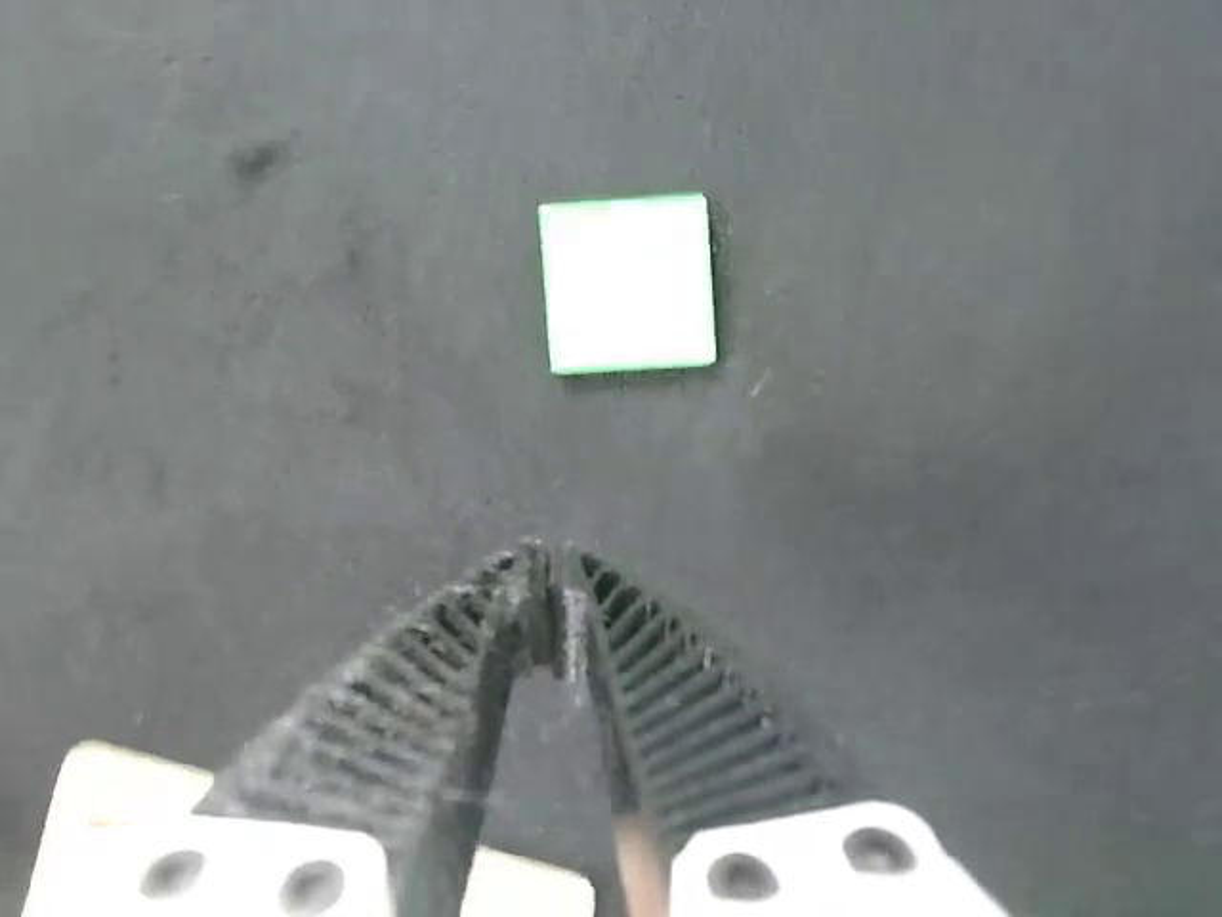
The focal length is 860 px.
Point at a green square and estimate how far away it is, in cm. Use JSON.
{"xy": [629, 283], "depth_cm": 19.7}
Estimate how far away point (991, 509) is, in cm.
20.4
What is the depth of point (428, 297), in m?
0.20
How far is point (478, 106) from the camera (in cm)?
20.0
